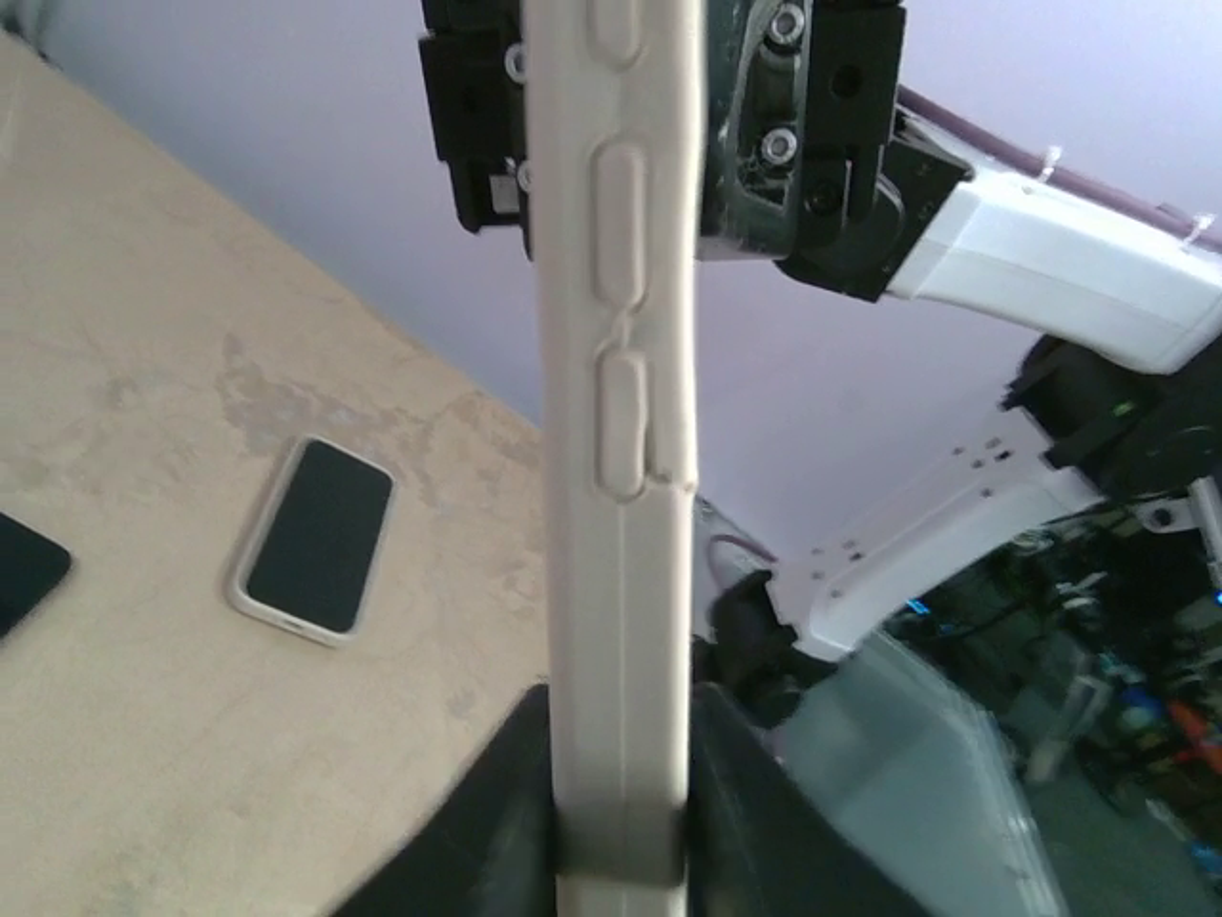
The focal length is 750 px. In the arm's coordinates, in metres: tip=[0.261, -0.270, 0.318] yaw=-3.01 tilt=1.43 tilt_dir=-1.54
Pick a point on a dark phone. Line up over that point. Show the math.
Dark phone: at (35, 562)
Going straight down, the gripper lands: below the picture
Gap right in the picture ~ -0.127 m
Gap up in the picture ~ 0.197 m
Picture right, in the arm's axes = (cos(yaw), sin(yaw)) = (cos(-3.01), sin(-3.01)) = (-0.991, -0.131)
Picture up, in the arm's axes = (-sin(yaw), cos(yaw)) = (0.131, -0.991)
Move = gap right * picture right + gap up * picture up = -0.127 * (-0.991, -0.131) + 0.197 * (0.131, -0.991) = (0.152, -0.179) m
Target = tip + move = (0.261, -0.270) + (0.152, -0.179) = (0.413, -0.449) m
Length of the move = sqrt(0.152**2 + (-0.179)**2) = 0.235 m
Lined up before the move (within 0.02 m)? 0.235 >= 0.02, so no
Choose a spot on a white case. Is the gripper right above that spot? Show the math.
White case: at (235, 583)
Going straight down, the gripper lands: below the picture
Gap right in the picture ~ -0.045 m
Gap up in the picture ~ 0.235 m
Picture right, in the arm's axes = (cos(yaw), sin(yaw)) = (cos(-3.01), sin(-3.01)) = (-0.991, -0.131)
Picture up, in the arm's axes = (-sin(yaw), cos(yaw)) = (0.131, -0.991)
Move = gap right * picture right + gap up * picture up = -0.045 * (-0.991, -0.131) + 0.235 * (0.131, -0.991) = (0.075, -0.227) m
Target = tip + move = (0.261, -0.270) + (0.075, -0.227) = (0.336, -0.497) m
Length of the move = sqrt(0.075**2 + (-0.227)**2) = 0.239 m
Lined up (within 0.02 m)? 0.239 >= 0.02, so no
